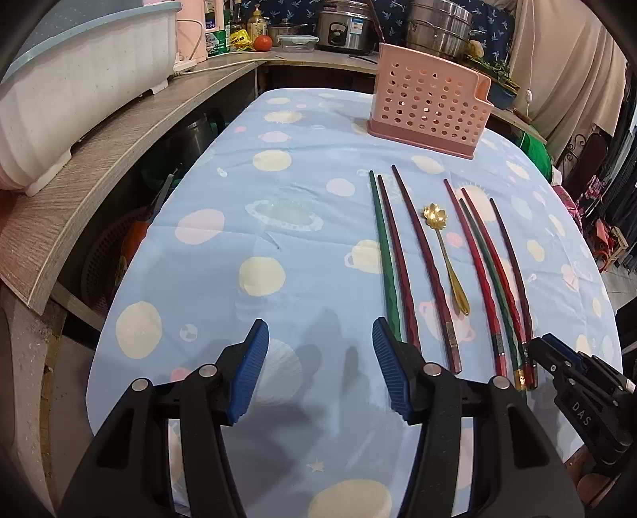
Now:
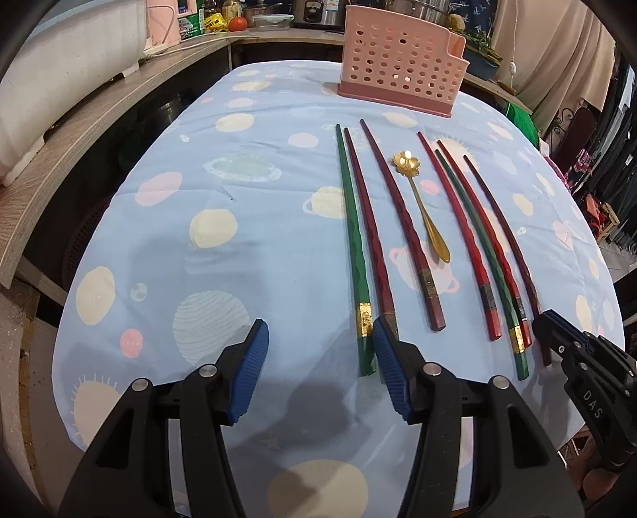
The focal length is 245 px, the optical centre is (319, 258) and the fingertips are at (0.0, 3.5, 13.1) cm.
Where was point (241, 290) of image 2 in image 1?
[291, 338]
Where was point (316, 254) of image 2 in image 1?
[357, 308]
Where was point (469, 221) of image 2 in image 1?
[487, 273]
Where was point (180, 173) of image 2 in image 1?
[221, 213]
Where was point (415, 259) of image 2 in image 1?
[440, 312]
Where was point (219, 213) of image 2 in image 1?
[267, 262]
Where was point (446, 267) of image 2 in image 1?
[466, 318]
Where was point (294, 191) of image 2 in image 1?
[336, 244]
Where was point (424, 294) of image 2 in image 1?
[447, 344]
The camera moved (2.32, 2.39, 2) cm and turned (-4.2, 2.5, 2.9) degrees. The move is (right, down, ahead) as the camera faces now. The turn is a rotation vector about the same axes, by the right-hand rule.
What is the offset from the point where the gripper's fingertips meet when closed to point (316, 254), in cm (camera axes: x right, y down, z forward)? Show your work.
In image 1: (357, 308)
Lens distortion: small
Corrected for the turn = (357, 308) rotated by (4.2, -2.5, -2.9) degrees = (348, 288)
Disparity in y = 288 - 254 = 34 px
Pixels from centre = 288 - 258 = 30 px
Depth = (focal length · move down - pixels from centre · move ahead) / disparity = (245 · 2.39 - 30 · 2) / 34 = (585.55 - 60) / 34 = 525.55 / 34 = 15.5 cm
Right of the camera = (x - centre x) · depth / focal length = (316 - 319) · 15.5 / 245 = -0.2 cm
Down from the camera = (y - centre y) · depth / focal length = (254 - 258) · 15.5 / 245 = -0.3 cm
From the fingertips = (right, down, depth) - fingertips = (-0.2, -0.3, 15.5) - (0.0, 3.5, 13.1) = (-0.2, -3.8, 2.4) cm
Would closing now pinch that exact spot? no
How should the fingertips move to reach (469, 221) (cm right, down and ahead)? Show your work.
In image 1: (487, 273)
Lens distortion: too large to triangulate
Depth by eye ≈ 18.2 cm
Right of the camera ≈ 13.0 cm
Down from the camera ≈ -3.2 cm
From the fingertips = (right, down, depth) - fingertips = (13.0, -3.2, 18.2) - (0.0, 3.5, 13.1) = (13.0, -6.7, 5.1) cm
Would closing now pinch that exact spot? no
